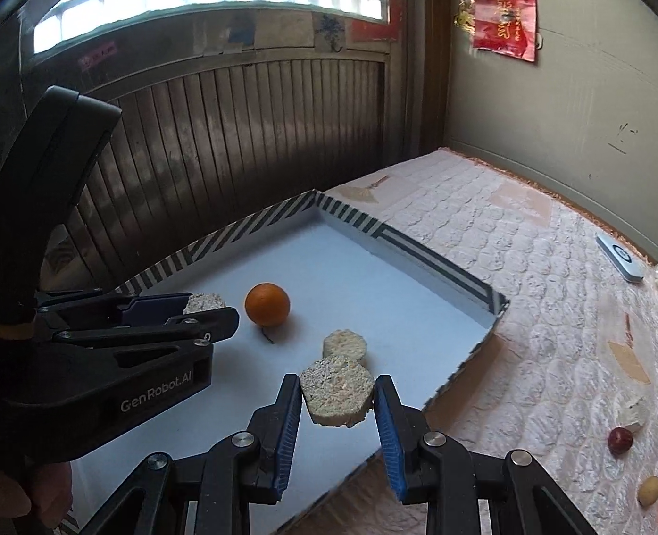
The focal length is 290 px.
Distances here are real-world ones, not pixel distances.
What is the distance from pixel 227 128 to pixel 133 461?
1.316 ft

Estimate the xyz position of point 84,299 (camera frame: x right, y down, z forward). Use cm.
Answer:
(-13.4, 1.1, 11.7)

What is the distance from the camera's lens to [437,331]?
0.202 m

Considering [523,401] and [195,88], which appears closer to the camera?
[523,401]

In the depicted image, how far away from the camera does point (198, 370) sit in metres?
0.095

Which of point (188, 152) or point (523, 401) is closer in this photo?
point (523, 401)

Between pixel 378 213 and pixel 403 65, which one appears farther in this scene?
pixel 403 65

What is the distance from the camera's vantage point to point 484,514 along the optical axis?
100 millimetres

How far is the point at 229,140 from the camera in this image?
377mm

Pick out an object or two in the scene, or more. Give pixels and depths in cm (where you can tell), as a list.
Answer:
- similar chunk (337, 391): 10.6 cm
- remote (620, 259)

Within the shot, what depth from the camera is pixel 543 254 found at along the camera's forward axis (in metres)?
0.286

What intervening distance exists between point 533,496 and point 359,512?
106 mm

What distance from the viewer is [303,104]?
0.439 metres

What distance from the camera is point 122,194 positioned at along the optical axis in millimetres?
290

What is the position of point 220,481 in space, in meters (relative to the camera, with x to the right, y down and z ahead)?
(-0.027, 0.051, 0.053)

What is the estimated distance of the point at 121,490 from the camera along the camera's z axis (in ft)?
0.140

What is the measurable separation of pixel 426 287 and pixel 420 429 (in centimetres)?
17.4

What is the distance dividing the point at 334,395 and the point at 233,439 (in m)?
0.046
